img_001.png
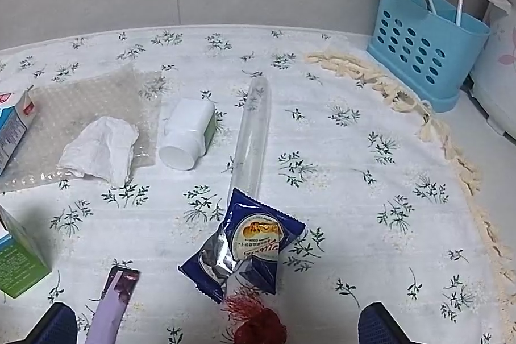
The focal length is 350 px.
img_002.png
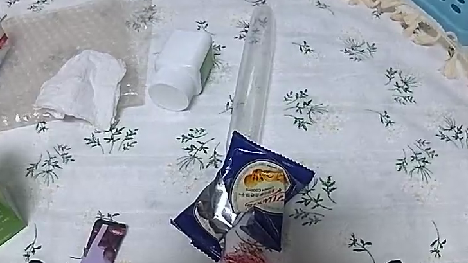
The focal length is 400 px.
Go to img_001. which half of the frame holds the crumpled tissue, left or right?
left
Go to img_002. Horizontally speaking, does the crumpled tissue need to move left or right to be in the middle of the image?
right
